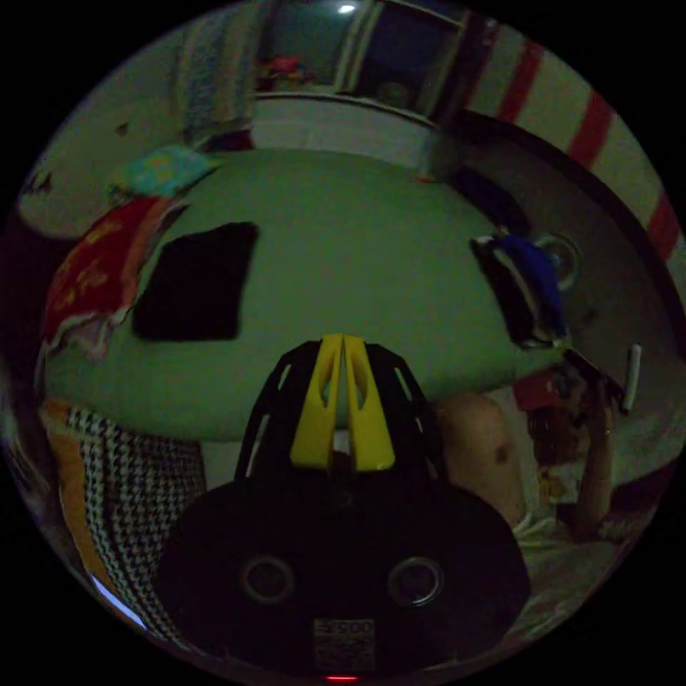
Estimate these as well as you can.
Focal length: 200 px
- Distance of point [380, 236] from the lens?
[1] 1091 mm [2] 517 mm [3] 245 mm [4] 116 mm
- [2]
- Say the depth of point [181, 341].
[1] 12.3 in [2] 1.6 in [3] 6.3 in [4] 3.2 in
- [1]
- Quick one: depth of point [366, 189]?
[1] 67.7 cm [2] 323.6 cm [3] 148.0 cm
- [1]
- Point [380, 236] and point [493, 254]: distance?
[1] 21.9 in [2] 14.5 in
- [2]
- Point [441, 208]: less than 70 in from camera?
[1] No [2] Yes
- [2]
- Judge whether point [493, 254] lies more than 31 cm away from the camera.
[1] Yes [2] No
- [1]
